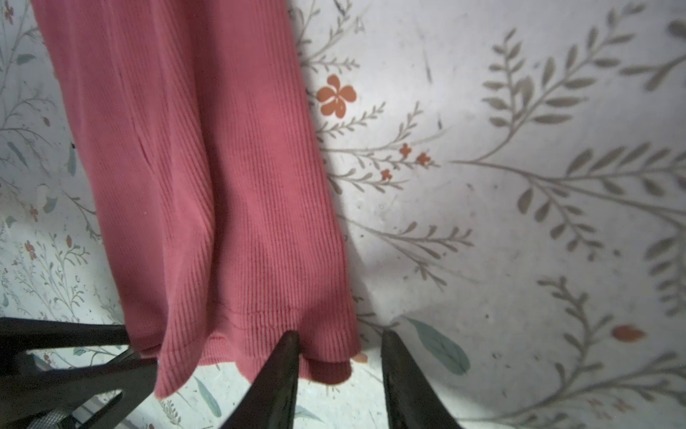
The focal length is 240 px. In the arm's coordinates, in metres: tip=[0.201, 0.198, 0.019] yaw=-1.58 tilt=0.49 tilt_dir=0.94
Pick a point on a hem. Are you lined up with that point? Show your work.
Hem: at (330, 345)
Where the gripper would land: (341, 346)
Gap right in the picture ~ -0.004 m
Gap up in the picture ~ 0.000 m
Picture right, in the arm's axes = (cos(yaw), sin(yaw)) = (cos(-1.58), sin(-1.58)) = (-0.009, -1.000)
Picture up, in the arm's axes = (-sin(yaw), cos(yaw)) = (1.000, -0.009)
Move = gap right * picture right + gap up * picture up = -0.004 * (-0.009, -1.000) + 0.000 * (1.000, -0.009) = (0.000, 0.004) m
New position = tip + move = (0.201, 0.198) + (0.000, 0.004) = (0.201, 0.202) m
Length of the move = sqrt(0.000**2 + 0.004**2) = 0.004 m
Lined up (within 0.02 m)? 0.004 < 0.02, so yes
